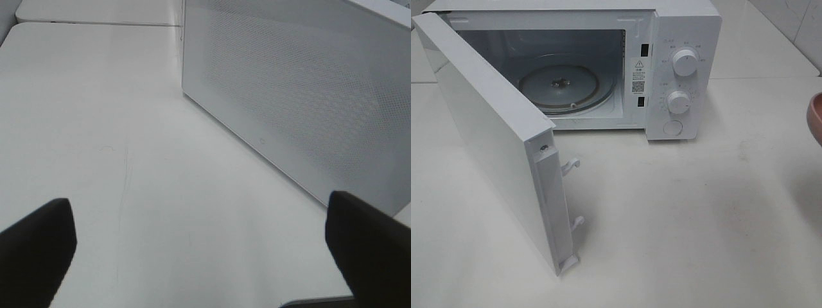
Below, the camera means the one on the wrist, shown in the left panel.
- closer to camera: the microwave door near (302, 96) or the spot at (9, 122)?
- the microwave door near (302, 96)
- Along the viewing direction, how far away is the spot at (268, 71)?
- 36.7 cm
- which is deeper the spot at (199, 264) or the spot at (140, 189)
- the spot at (140, 189)
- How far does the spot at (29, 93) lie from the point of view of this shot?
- 53.7 cm
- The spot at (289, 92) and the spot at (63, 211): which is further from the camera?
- the spot at (289, 92)
